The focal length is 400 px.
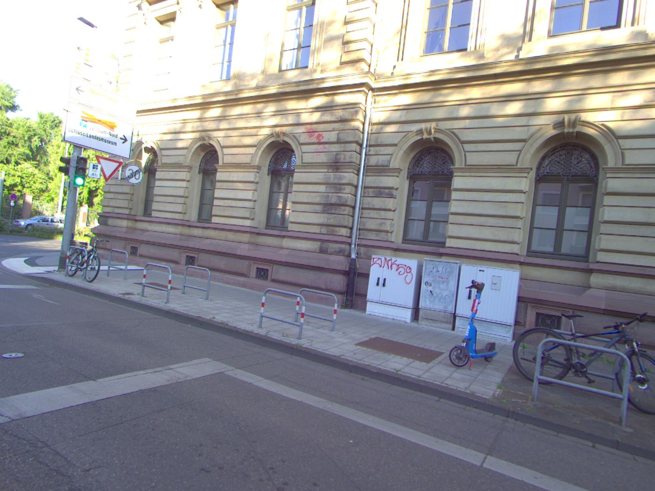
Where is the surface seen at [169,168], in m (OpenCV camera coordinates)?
(-5.57, -2.61, 14.36)

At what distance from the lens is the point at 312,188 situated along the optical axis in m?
11.1

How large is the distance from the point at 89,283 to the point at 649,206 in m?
12.1

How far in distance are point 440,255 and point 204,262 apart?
7335mm

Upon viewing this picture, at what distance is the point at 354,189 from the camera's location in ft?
35.1

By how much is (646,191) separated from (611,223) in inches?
30.6

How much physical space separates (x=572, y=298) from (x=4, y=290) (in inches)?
450

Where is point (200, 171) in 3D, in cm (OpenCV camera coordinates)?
(-442, -248, 1417)

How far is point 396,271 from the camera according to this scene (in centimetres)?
938

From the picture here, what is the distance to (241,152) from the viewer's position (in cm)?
1266

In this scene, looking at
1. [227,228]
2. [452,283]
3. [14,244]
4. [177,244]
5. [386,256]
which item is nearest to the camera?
[452,283]

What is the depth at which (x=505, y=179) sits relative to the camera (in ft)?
29.0

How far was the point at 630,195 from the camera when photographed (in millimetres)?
7680

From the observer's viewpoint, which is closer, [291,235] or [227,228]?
[291,235]

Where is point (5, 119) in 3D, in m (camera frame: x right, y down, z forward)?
(-47.17, -17.73, 60.24)

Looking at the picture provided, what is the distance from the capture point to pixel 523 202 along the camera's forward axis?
8.64m

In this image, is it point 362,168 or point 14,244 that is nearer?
point 362,168

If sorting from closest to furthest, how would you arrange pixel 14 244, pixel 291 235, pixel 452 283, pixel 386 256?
pixel 452 283
pixel 386 256
pixel 291 235
pixel 14 244

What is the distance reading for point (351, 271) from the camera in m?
10.2

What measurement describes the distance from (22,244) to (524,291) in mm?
22774

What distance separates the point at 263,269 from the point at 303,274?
1542mm

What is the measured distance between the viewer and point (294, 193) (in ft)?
37.4

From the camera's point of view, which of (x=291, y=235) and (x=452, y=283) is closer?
(x=452, y=283)
